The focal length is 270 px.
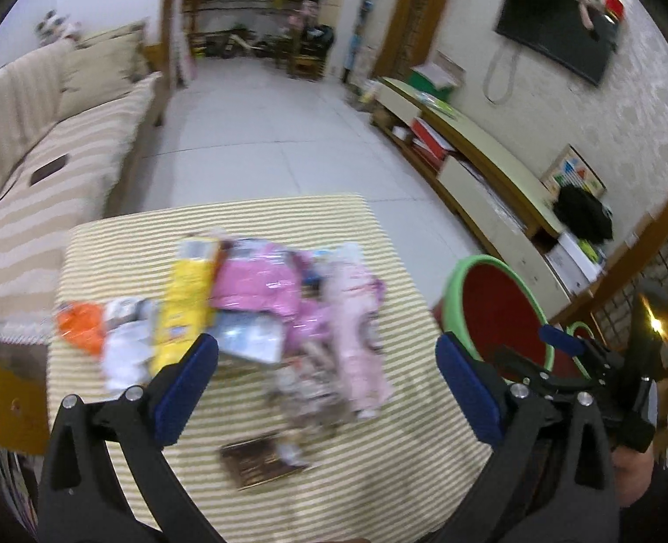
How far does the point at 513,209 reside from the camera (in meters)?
0.977

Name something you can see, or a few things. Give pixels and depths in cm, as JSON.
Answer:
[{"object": "striped table", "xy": [373, 488], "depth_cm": 21.0}]

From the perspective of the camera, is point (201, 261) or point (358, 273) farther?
point (358, 273)

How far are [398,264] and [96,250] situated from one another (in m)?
0.466

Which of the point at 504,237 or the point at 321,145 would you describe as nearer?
the point at 504,237

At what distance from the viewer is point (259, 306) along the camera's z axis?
0.766 feet

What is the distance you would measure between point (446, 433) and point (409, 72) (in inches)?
88.44

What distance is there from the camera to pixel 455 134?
1147 millimetres

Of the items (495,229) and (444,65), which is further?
(444,65)

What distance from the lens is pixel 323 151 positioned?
4.631 ft

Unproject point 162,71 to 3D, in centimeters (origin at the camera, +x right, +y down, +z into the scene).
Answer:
(-111.7, -129.5, 111.0)

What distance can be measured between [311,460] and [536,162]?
162.4 centimetres

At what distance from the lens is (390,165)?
1.478 metres

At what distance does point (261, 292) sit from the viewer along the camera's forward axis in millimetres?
236

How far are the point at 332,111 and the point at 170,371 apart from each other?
2201mm

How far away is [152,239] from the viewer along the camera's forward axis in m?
0.321

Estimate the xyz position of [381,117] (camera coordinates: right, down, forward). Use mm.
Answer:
(347, -1088, 1660)

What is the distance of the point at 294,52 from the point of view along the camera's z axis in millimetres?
2090
